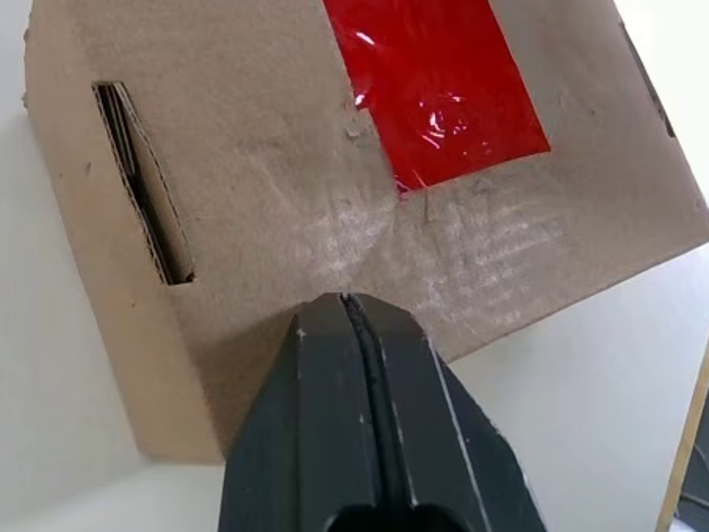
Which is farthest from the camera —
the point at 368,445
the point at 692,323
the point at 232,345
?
the point at 692,323

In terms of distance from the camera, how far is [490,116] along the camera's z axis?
13.0 centimetres

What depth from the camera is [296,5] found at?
113mm

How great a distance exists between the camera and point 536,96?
5.45 inches

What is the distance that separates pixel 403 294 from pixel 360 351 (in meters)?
0.037

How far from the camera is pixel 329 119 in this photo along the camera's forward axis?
4.36 inches

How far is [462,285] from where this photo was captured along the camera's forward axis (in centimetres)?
11.6

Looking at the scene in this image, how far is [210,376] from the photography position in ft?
0.289

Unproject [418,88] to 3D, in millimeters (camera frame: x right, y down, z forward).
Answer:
(12, -35, 123)

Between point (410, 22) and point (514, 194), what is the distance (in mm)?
41

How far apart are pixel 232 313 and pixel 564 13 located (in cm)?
11.3

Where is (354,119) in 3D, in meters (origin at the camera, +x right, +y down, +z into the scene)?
(0.000, -0.027, 0.114)

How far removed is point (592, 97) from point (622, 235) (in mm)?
34

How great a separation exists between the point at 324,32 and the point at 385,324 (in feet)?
0.205

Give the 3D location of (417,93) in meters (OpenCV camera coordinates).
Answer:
(0.012, -0.034, 0.122)

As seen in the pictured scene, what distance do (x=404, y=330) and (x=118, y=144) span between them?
0.052 metres

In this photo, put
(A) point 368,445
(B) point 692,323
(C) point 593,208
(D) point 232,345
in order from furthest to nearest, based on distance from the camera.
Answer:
(B) point 692,323 → (C) point 593,208 → (D) point 232,345 → (A) point 368,445

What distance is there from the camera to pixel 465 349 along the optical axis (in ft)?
0.370

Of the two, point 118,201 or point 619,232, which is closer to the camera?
point 118,201

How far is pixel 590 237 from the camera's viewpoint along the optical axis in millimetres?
135

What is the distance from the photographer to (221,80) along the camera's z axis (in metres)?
0.102

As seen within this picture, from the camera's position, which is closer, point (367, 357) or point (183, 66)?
point (367, 357)

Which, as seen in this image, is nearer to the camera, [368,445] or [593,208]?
[368,445]
